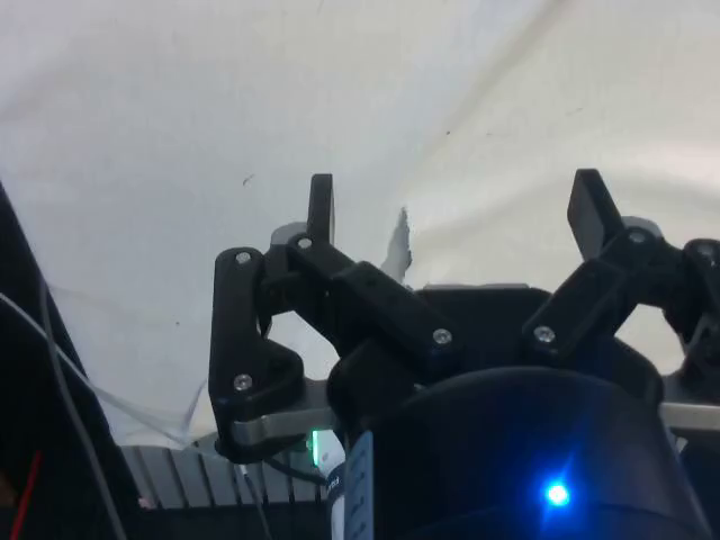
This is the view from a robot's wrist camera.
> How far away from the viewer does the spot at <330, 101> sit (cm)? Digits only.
58.5
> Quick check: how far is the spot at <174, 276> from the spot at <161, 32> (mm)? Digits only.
265
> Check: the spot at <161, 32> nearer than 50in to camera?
Yes
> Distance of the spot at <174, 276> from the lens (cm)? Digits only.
71.9
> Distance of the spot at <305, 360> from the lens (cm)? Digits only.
81.6
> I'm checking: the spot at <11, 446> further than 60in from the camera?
No
